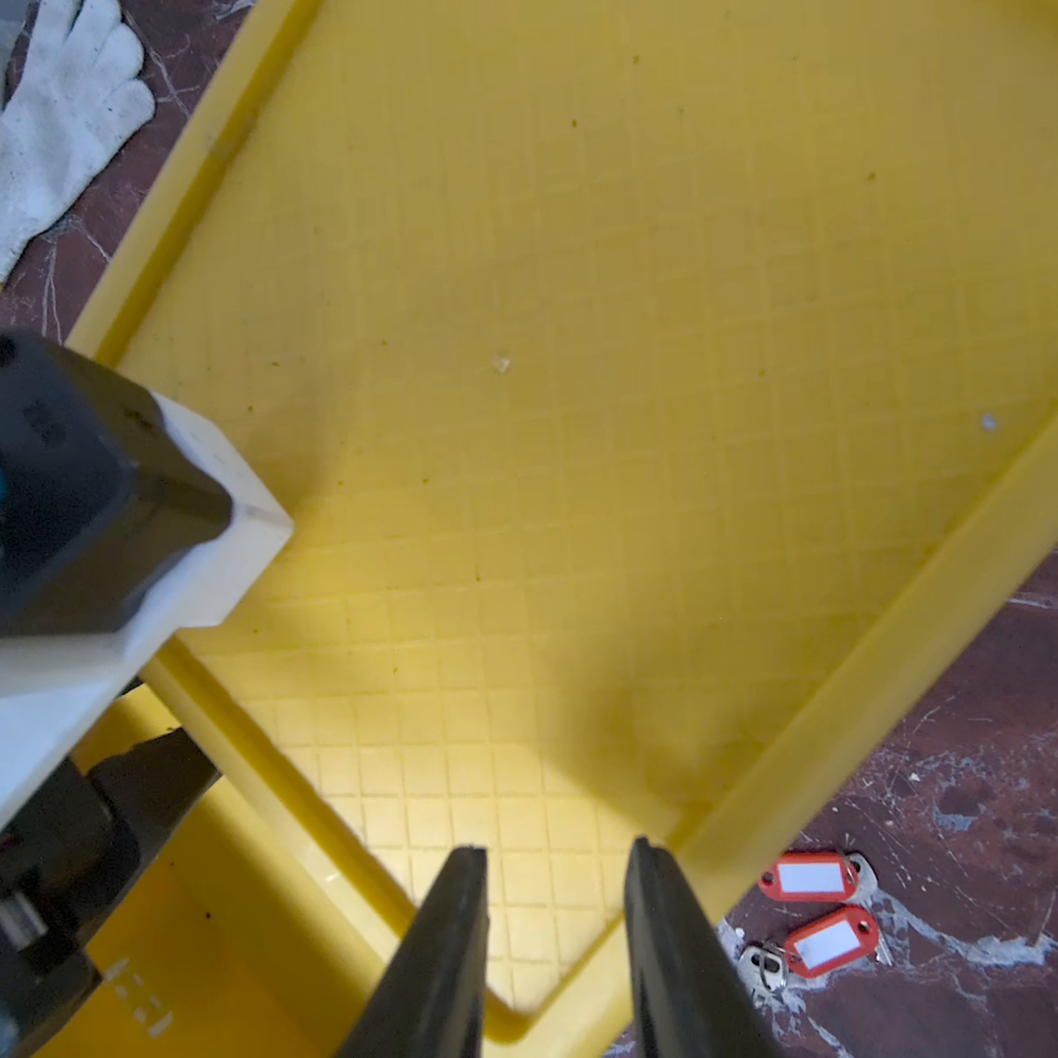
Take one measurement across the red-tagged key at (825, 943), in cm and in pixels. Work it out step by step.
Real size ≈ 4.8 cm
Edge pixels: (787, 959), (876, 923)
Apparent size = √((876 - 787)² + (959 - 923)²) = 96 px
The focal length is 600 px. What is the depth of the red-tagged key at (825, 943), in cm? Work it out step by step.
Depth = focal length · real size / apparent size = 600 · 4.8 / 96 = 30.0 cm
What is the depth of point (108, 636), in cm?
9.1
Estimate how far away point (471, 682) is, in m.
0.119
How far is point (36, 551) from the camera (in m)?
0.079
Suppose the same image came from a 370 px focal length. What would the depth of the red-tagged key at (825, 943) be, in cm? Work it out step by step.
Depth = focal length · real size / apparent size = 370 · 4.8 / 96 = 18.5 cm
